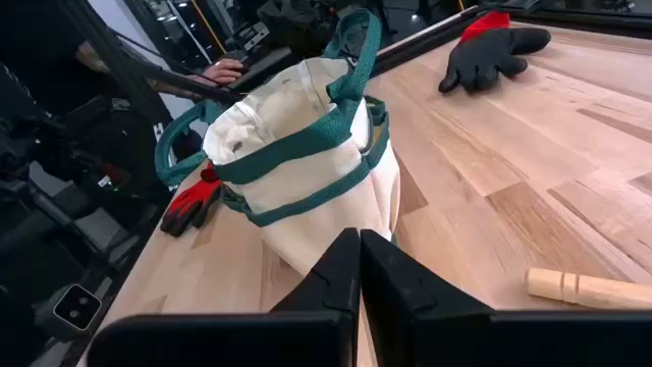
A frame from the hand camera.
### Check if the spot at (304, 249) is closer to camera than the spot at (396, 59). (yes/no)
yes

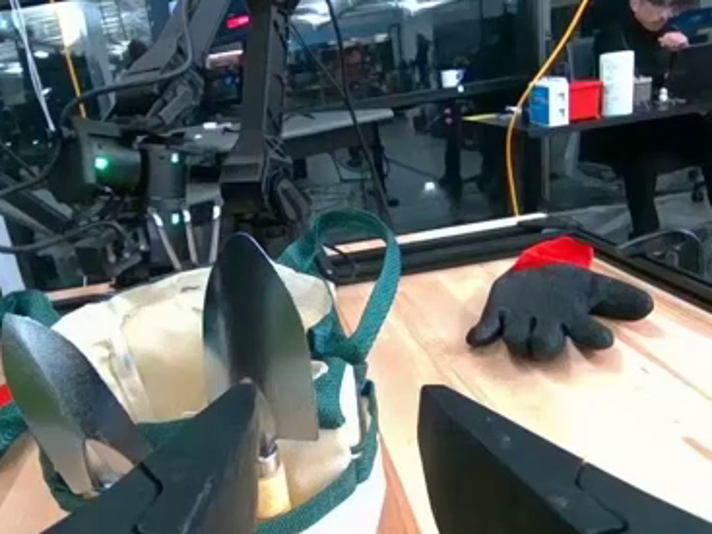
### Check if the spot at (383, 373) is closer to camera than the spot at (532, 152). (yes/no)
yes

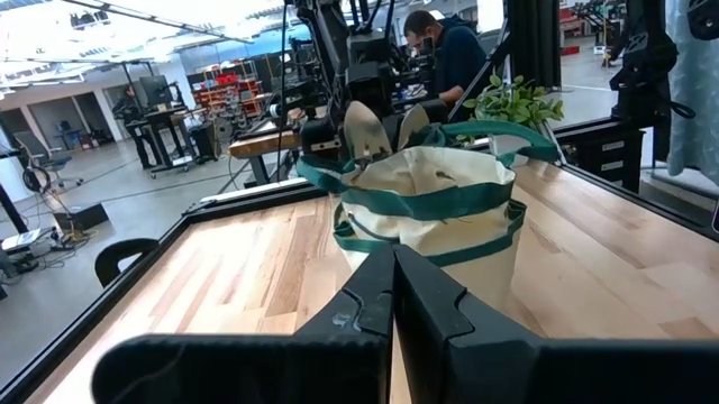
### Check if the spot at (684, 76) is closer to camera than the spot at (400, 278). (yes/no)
no

